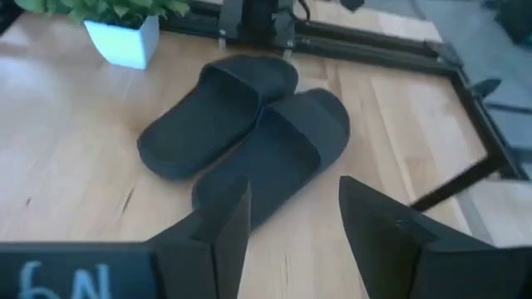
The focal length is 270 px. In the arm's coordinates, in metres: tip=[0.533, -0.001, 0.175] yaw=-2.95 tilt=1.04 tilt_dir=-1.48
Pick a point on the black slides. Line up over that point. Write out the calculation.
Black slides: at (268, 151)
Where the gripper would land: (244, 286)
Gap right in the picture ≈ 0.014 m
Gap up in the picture ≈ 0.126 m
Picture right, in the arm's axes = (cos(yaw), sin(yaw)) = (cos(-2.95), sin(-2.95)) = (-0.982, -0.190)
Picture up, in the arm's axes = (-sin(yaw), cos(yaw)) = (0.190, -0.982)
Move = gap right * picture right + gap up * picture up = 0.014 * (-0.982, -0.190) + 0.126 * (0.190, -0.982) = (0.010, -0.126) m
Goal = tip + move = (0.533, -0.001) + (0.010, -0.126) = (0.543, -0.127) m
Length of the move = sqrt(0.010^2 + (-0.126)^2) = 0.126 m
Lined up before moving (within 0.02 m)? 0.126 >= 0.02, so no
